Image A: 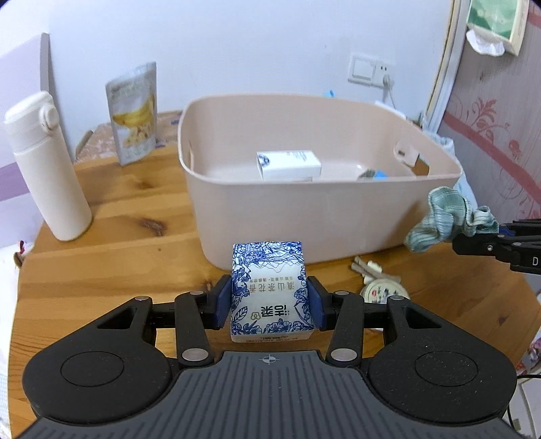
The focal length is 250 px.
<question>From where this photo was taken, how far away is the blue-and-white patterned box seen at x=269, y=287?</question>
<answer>139 millimeters.</answer>
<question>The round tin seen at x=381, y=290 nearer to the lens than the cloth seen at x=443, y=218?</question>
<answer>No.</answer>
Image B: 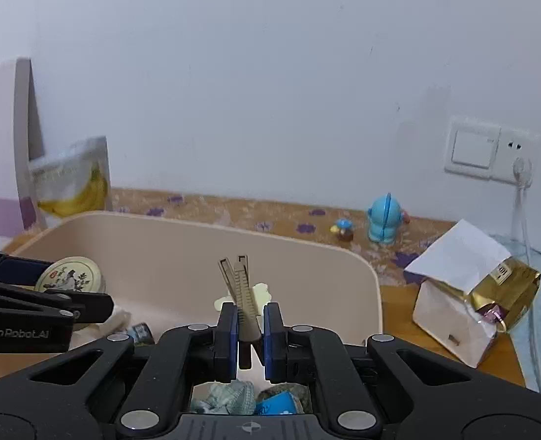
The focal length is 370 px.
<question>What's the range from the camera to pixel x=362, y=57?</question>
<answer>495 millimeters.</answer>
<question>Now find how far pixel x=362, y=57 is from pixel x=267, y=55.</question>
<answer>144 millimeters.</answer>
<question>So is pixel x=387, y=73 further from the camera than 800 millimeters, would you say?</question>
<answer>No.</answer>
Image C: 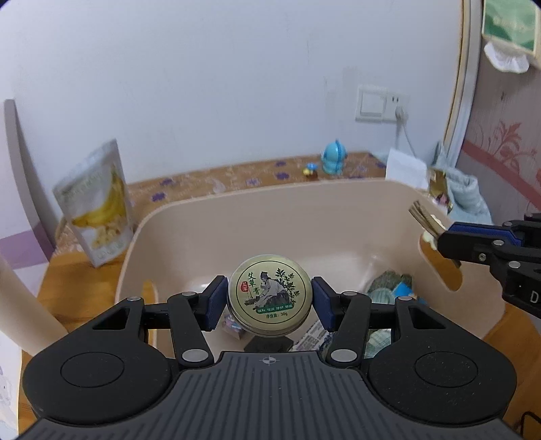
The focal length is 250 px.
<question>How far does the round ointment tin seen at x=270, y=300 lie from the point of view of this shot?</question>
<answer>132 millimeters.</answer>
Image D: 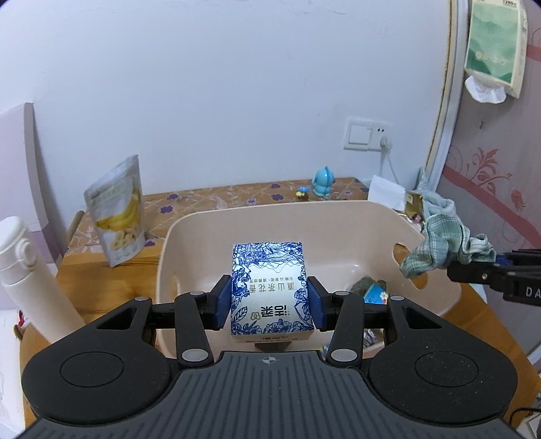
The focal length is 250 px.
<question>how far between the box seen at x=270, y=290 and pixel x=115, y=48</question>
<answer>547 millimeters.</answer>
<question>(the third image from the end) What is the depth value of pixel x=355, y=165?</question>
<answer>575 millimeters.</answer>
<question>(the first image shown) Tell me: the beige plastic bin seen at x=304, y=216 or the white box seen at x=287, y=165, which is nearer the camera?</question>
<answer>The beige plastic bin.</answer>
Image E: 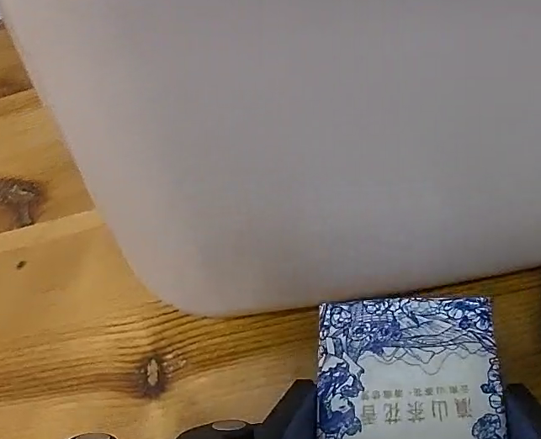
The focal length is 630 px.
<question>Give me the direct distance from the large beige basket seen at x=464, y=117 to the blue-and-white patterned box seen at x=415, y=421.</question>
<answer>67 millimeters.</answer>
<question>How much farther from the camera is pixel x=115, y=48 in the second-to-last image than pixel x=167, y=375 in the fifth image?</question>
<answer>172 millimeters.</answer>
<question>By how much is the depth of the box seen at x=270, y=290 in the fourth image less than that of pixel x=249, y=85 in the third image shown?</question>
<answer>311 millimeters.</answer>
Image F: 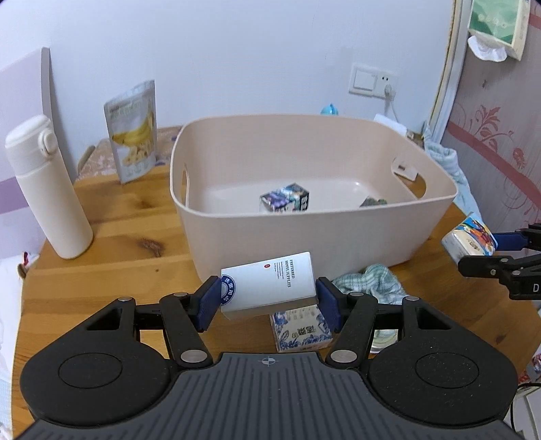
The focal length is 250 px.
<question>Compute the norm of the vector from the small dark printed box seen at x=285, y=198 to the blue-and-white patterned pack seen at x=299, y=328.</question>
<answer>128 millimeters.</answer>
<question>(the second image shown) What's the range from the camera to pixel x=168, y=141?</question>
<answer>618 millimeters.</answer>
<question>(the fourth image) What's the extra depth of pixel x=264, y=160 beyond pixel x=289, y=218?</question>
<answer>279 millimeters.</answer>
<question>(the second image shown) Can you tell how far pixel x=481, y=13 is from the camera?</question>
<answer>419 millimeters.</answer>
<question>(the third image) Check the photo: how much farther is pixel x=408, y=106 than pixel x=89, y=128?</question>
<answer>175 millimeters.</answer>
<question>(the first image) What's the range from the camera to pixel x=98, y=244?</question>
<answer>248 millimeters.</answer>
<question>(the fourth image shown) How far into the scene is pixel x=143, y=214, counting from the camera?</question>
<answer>413 millimeters.</answer>
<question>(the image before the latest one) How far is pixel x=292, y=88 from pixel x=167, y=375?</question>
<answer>104 millimeters.</answer>
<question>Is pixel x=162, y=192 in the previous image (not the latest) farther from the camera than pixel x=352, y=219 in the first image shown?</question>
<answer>No.</answer>
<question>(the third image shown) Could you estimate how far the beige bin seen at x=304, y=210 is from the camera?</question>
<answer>267 millimeters.</answer>
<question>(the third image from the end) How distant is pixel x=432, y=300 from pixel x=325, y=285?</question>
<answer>159 millimeters.</answer>
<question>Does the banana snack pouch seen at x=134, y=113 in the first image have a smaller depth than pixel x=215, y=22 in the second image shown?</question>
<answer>Yes.</answer>
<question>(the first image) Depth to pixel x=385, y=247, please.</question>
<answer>268 millimeters.</answer>
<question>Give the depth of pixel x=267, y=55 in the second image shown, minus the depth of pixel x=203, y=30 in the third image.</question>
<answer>167 millimeters.</answer>
